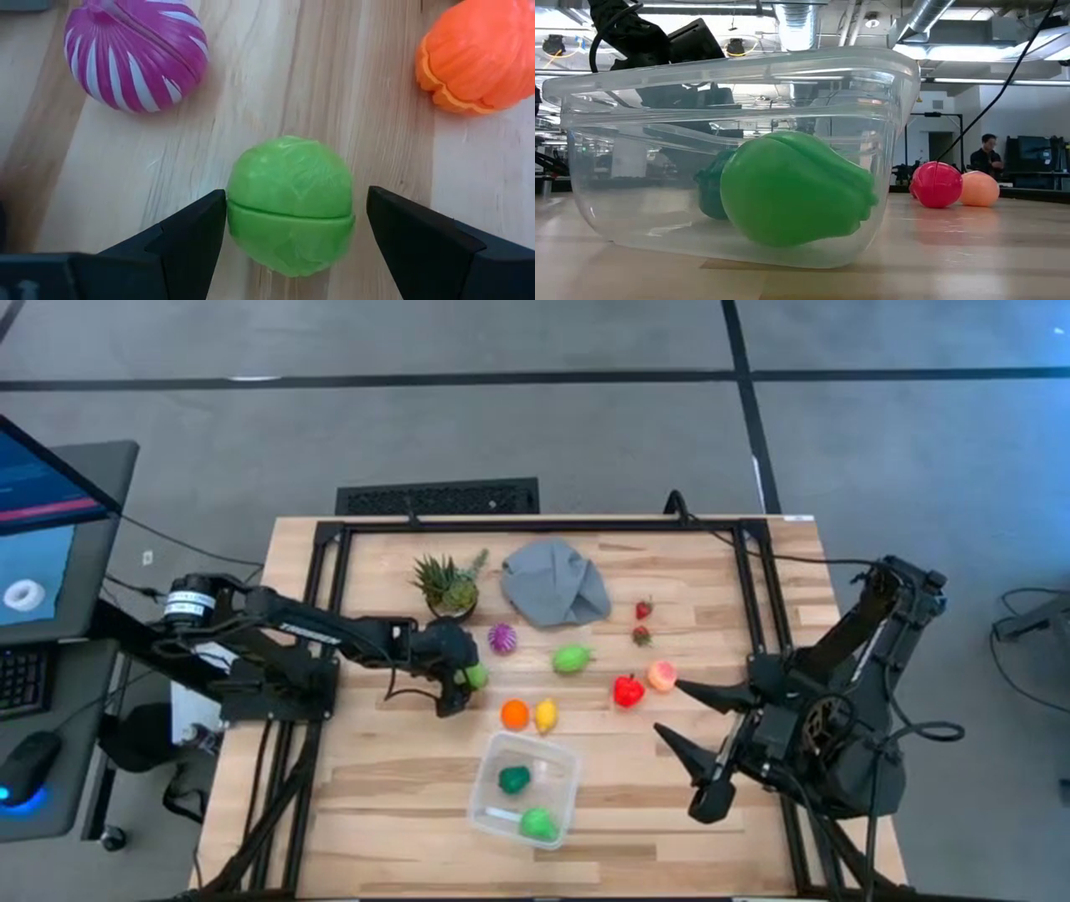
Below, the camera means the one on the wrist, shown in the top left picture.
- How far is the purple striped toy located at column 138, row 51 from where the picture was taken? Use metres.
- The depth is 0.095 m.
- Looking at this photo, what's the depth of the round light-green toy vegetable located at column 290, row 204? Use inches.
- Estimated at 3.5 in.
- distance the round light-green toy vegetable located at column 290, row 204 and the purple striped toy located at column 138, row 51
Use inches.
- Around 3.0 in.
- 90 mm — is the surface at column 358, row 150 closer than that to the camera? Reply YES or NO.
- NO
